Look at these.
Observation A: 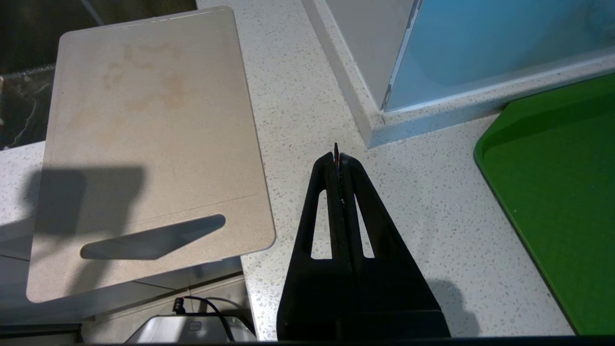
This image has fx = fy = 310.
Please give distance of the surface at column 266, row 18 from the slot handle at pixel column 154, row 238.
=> Estimated: 0.352 metres.
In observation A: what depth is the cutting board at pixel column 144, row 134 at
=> It's roughly 0.365 metres from the lens.
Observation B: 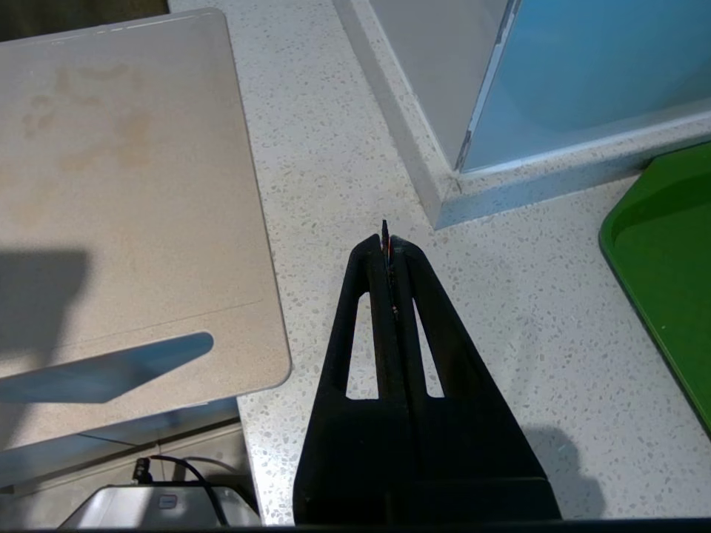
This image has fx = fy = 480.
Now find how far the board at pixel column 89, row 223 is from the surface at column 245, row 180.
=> Straight line: 0.121 metres.
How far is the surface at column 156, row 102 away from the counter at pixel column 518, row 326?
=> They're about 0.349 metres apart.
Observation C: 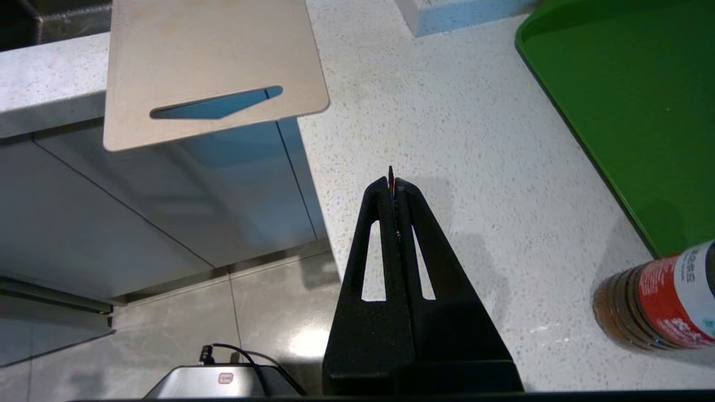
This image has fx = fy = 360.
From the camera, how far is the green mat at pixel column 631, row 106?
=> It's 0.400 metres away.
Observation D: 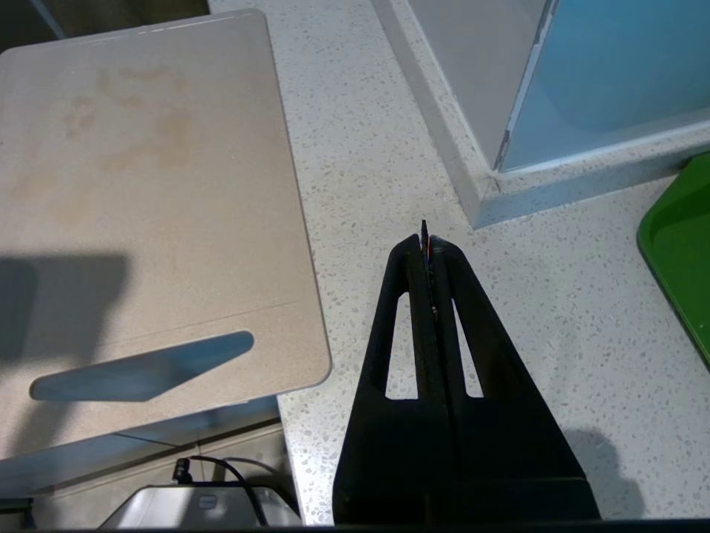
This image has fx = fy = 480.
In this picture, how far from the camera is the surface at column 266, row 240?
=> Approximately 0.360 metres.
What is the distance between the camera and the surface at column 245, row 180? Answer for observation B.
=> Maybe 0.376 metres.
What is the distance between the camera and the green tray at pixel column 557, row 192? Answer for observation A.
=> Maybe 0.338 metres.
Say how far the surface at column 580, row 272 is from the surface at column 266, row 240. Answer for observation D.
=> ~0.235 metres
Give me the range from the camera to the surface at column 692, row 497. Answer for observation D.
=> 0.272 metres from the camera.
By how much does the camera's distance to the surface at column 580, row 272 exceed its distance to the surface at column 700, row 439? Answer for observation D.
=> My estimate is 0.054 metres.
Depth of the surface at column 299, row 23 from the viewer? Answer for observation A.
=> Around 0.459 metres.
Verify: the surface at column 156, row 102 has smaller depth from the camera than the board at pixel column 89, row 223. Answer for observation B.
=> nope
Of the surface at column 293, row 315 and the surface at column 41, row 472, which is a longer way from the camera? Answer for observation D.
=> The surface at column 41, row 472 lies farther out.
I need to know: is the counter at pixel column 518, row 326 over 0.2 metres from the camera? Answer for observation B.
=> yep
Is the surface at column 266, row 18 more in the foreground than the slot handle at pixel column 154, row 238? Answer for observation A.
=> nope
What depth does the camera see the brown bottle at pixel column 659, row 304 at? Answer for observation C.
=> 0.235 metres or so.
